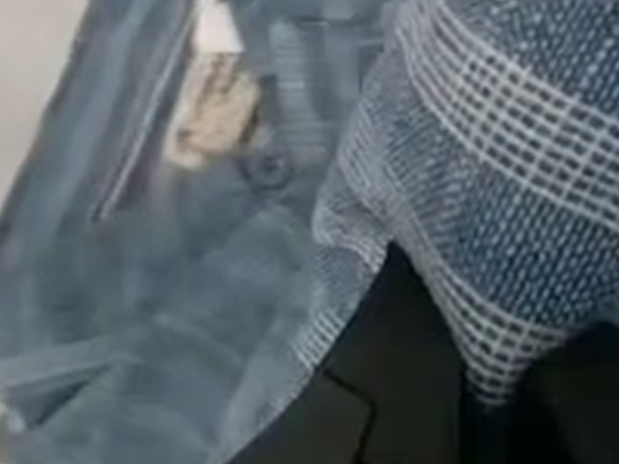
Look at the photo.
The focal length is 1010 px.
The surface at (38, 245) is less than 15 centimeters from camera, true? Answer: no
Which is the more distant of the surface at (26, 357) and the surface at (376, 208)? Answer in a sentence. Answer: Of the surface at (26, 357) and the surface at (376, 208), the one sitting further away is the surface at (26, 357).
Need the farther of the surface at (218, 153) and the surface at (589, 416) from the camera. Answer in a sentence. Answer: Of the surface at (218, 153) and the surface at (589, 416), the one with the larger depth is the surface at (218, 153).
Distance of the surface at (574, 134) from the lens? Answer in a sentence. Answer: The surface at (574, 134) appears at a camera distance of 8.3 centimeters.
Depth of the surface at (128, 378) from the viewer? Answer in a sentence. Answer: The distance from the camera to the surface at (128, 378) is 30.1 centimeters.
